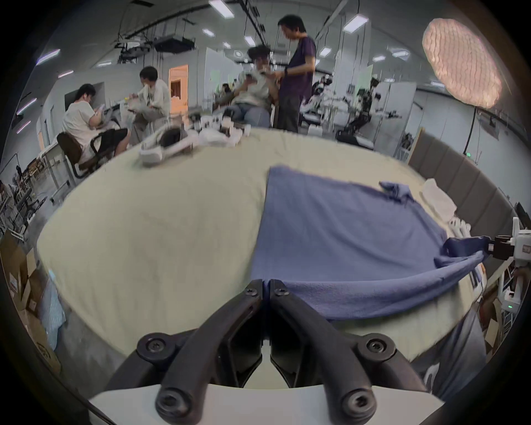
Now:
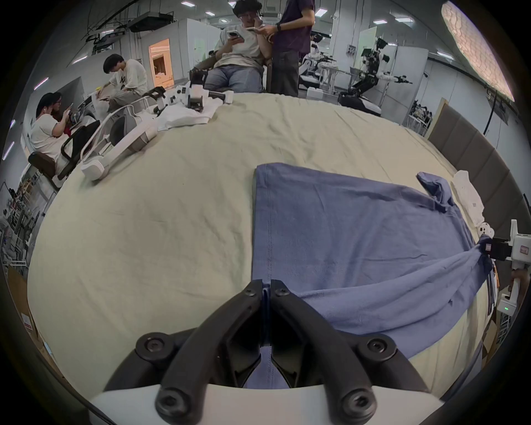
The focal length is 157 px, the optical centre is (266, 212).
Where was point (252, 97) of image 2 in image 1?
[263, 131]
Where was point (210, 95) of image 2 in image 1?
[234, 126]
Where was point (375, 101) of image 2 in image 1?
[369, 137]
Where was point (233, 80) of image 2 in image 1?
[248, 116]
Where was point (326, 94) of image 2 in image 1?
[325, 132]
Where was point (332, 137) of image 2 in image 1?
[316, 159]
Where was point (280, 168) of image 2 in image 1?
[284, 170]
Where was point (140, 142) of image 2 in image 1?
[188, 148]
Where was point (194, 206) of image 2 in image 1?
[236, 182]
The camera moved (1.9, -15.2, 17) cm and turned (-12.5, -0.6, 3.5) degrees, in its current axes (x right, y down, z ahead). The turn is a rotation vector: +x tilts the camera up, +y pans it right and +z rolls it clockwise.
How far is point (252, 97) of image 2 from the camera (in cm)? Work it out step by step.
Same point in image 1: (263, 131)
Lens distortion: too large to triangulate
Depth ~ 56.5 cm
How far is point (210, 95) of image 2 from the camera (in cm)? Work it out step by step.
Same point in image 1: (234, 126)
Lens distortion: too large to triangulate
Depth ~ 47.1 cm
